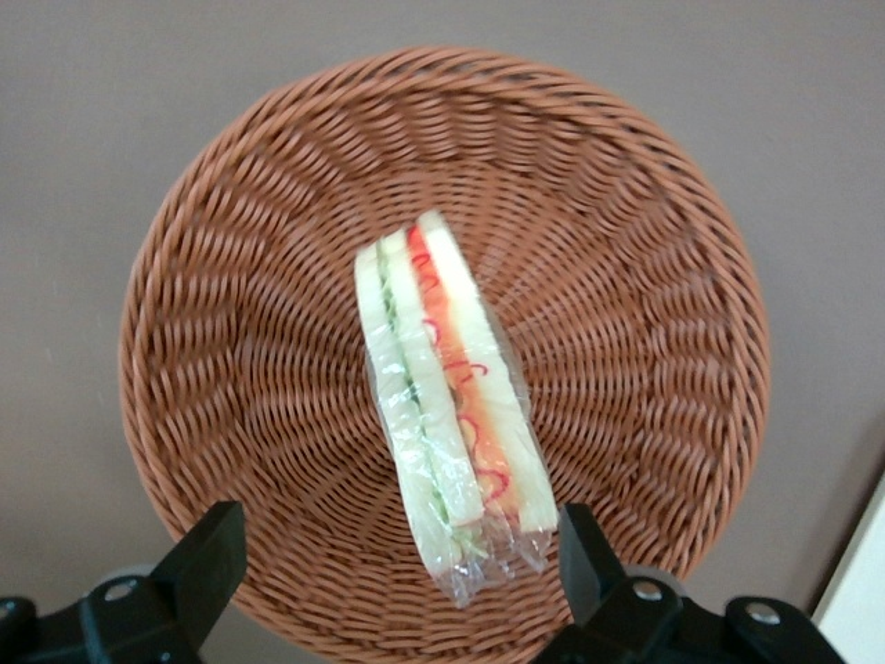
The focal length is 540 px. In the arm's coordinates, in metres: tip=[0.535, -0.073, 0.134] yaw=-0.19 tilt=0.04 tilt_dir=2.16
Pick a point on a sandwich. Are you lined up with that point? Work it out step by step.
Sandwich: at (451, 400)
Spot straight below the gripper: (411, 486)
Error right in the image ≈ 0.013 m
Error up in the image ≈ 0.026 m
Image right, in the arm's axes = (cos(yaw), sin(yaw)) = (cos(-0.19), sin(-0.19)) = (0.982, -0.189)
Image up, in the arm's axes = (-sin(yaw), cos(yaw)) = (0.189, 0.982)
Move = error right × image right + error up × image up = 0.013 × (0.982, -0.189) + 0.026 × (0.189, 0.982) = (0.018, 0.023) m
Goal = tip + move = (0.535, -0.073) + (0.018, 0.023) = (0.553, -0.050) m
Distance to move = √(0.018² + 0.023²) = 0.029 m
Lined up (within 0.02 m)? 0.029 ≥ 0.02, so no
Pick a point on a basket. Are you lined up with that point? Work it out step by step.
Basket: at (248, 277)
Spot straight below the gripper: (411, 486)
Error right in the image ≈ -0.092 m
Error up in the image ≈ 0.069 m
Image right, in the arm's axes = (cos(yaw), sin(yaw)) = (cos(-0.19), sin(-0.19)) = (0.982, -0.189)
Image up, in the arm's axes = (-sin(yaw), cos(yaw)) = (0.189, 0.982)
Move = error right × image right + error up × image up = -0.092 × (0.982, -0.189) + 0.069 × (0.189, 0.982) = (-0.077, 0.085) m
Goal = tip + move = (0.535, -0.073) + (-0.077, 0.085) = (0.458, 0.012) m
Distance to move = √((-0.077)² + 0.085²) = 0.115 m
Lined up (within 0.02 m)? 0.115 ≥ 0.02, so no
